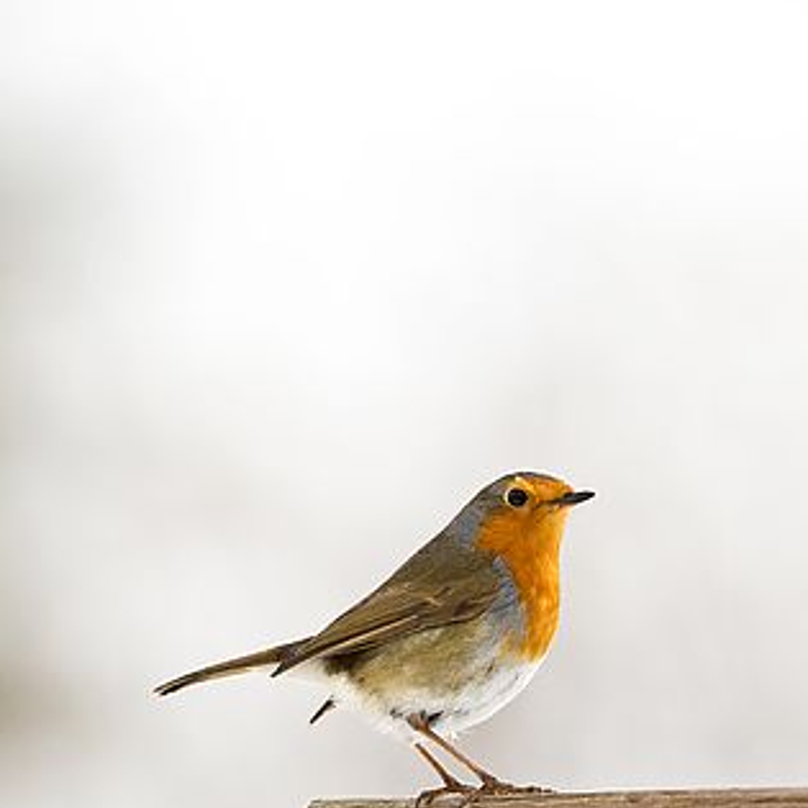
depth from camera for the bird
Reply in plain English. The camera is separated from the bird by 1.42 metres.
